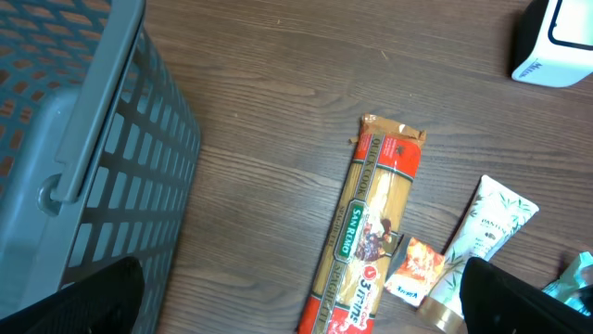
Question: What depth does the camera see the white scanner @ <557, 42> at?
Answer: 38.9 cm.

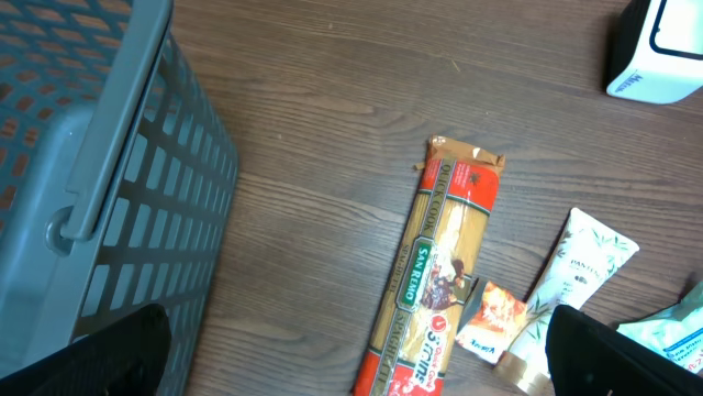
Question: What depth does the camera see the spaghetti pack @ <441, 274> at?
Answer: 37.8 cm.

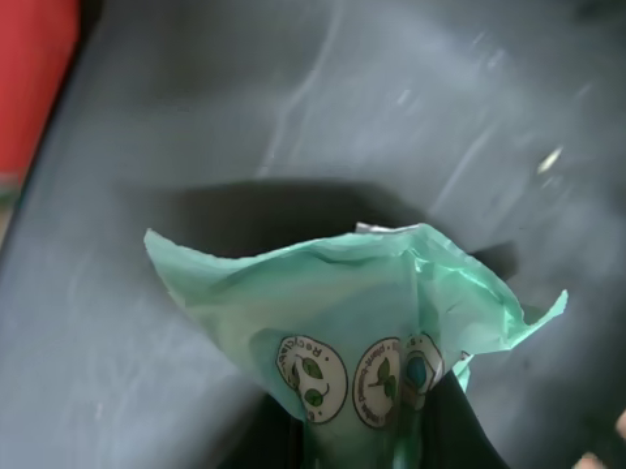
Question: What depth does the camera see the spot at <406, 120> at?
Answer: 8.4 cm.

